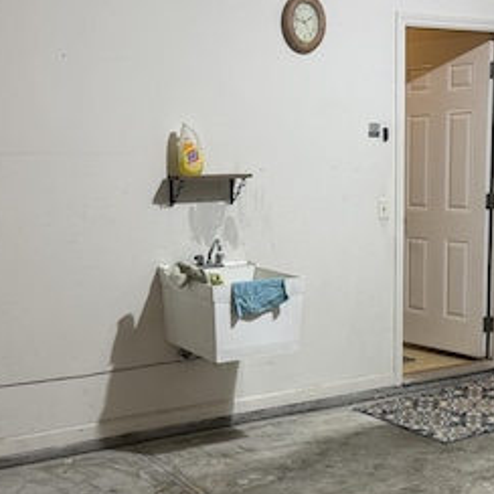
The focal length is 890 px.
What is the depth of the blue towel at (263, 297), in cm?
402.9
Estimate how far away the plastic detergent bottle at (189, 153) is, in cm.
421.5
